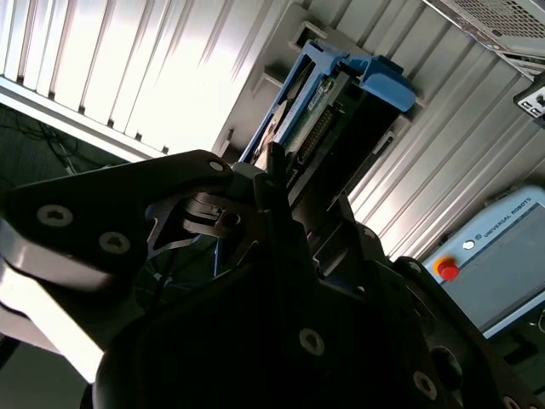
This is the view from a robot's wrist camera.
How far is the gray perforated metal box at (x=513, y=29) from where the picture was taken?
303 millimetres
